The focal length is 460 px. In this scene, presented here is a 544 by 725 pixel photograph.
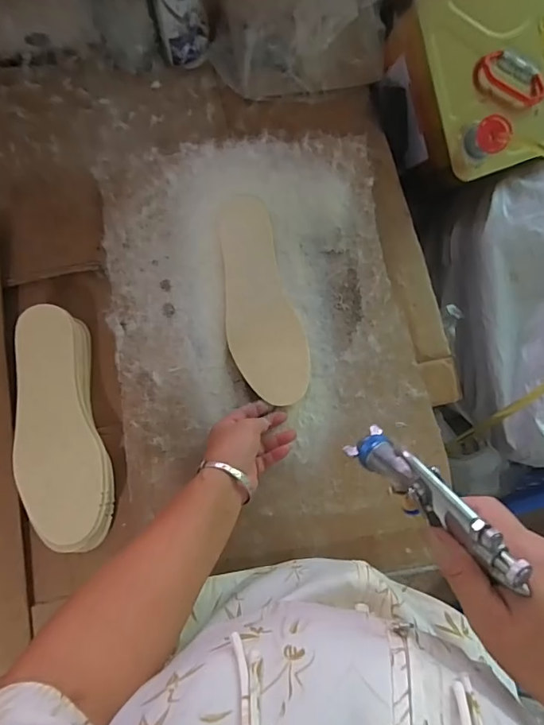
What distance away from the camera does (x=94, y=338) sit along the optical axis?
0.578 m

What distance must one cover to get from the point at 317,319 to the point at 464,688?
0.412 meters

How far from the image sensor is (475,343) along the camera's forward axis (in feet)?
2.159

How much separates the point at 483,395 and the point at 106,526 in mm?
527

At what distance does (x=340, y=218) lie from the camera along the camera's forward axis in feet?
1.957

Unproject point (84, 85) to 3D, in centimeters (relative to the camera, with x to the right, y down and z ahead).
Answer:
(-27.4, -40.5, 66.9)

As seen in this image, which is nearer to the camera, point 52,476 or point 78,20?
point 52,476

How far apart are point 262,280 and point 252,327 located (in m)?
0.063

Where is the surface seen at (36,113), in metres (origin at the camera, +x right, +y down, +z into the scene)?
(-0.335, -0.355, 0.652)

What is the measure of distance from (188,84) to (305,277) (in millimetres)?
347

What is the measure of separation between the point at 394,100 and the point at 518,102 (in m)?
0.162

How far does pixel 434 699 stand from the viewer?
0.231 meters

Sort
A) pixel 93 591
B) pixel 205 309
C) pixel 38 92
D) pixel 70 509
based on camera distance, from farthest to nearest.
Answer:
pixel 38 92, pixel 205 309, pixel 70 509, pixel 93 591

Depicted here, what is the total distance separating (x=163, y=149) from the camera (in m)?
0.602

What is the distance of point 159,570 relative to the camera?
357mm

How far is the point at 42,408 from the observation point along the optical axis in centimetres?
53.2

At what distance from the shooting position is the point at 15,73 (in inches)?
26.62

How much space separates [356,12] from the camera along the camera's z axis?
63.6cm

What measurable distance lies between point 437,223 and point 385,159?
201 millimetres

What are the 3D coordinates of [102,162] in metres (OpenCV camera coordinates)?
(-0.219, -0.259, 0.593)

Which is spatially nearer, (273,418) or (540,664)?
(540,664)

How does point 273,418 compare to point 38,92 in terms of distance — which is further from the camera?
point 38,92

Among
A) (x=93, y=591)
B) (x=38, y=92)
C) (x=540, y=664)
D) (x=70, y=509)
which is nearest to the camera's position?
(x=540, y=664)
